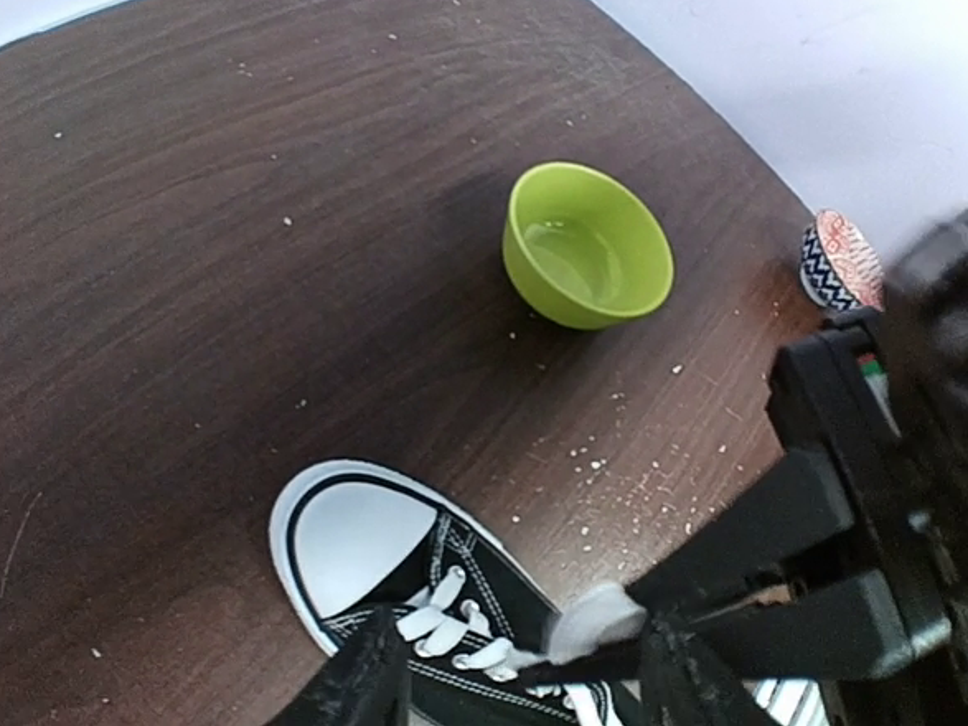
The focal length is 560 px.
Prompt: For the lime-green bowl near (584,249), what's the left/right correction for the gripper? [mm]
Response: 40 mm to the right.

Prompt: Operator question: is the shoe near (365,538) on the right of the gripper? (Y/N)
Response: N.

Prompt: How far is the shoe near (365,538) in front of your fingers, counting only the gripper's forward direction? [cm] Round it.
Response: Approx. 10 cm.

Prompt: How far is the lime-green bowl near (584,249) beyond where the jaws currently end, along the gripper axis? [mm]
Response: Approx. 305 mm.

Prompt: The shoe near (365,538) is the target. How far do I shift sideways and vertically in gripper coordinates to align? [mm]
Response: 65 mm to the left, then 70 mm down.

